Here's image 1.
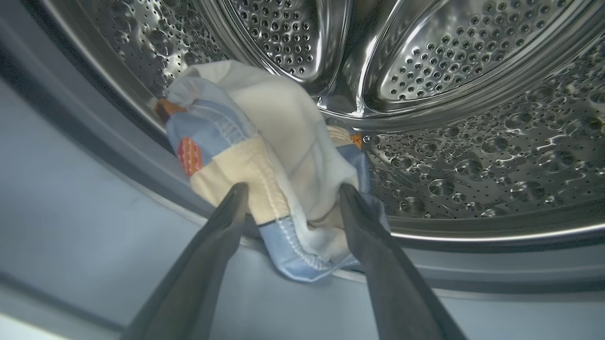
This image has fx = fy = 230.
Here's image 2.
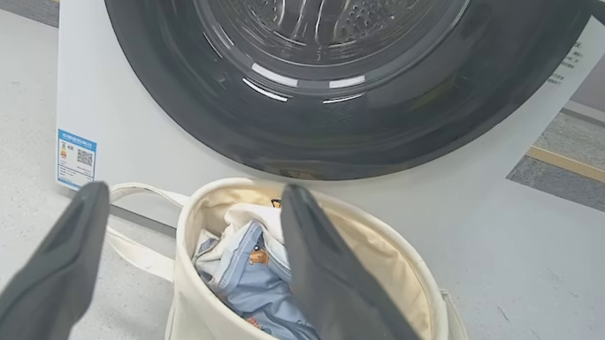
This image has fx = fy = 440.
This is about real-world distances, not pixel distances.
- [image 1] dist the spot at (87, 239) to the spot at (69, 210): 16mm
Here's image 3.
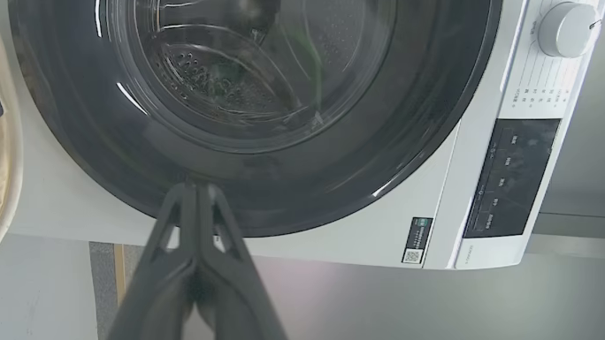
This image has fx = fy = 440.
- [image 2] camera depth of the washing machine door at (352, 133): 533mm
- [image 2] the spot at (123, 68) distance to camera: 546mm
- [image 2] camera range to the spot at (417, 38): 505mm
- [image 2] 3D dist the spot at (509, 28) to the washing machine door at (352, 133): 184mm
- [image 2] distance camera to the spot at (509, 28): 441mm
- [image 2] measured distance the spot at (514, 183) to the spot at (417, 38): 859mm
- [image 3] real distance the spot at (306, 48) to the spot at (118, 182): 263mm
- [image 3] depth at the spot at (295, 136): 503mm
